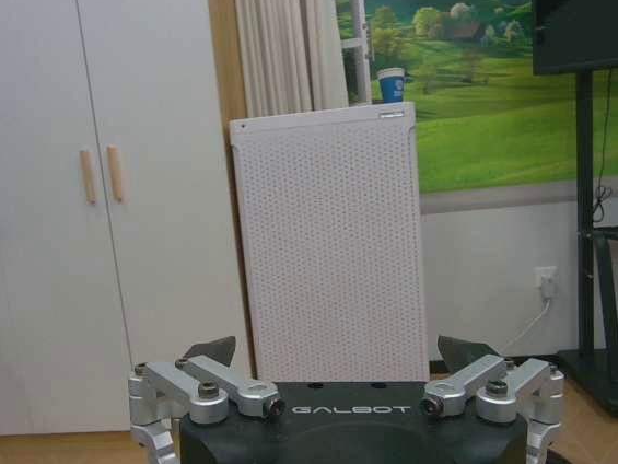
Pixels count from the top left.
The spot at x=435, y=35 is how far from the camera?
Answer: 64.6 in
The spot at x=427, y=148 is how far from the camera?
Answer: 66.5 in
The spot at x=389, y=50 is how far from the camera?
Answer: 65.5 in
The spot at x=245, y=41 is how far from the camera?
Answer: 61.8 in
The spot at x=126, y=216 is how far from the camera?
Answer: 52.0 in
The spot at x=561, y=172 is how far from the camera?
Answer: 64.8 in
